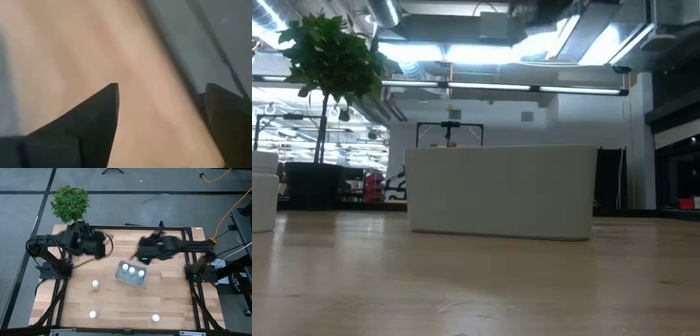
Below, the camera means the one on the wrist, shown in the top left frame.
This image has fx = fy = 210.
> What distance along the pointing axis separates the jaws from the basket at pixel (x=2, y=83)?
21 centimeters.
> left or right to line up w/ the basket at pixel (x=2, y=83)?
Left.
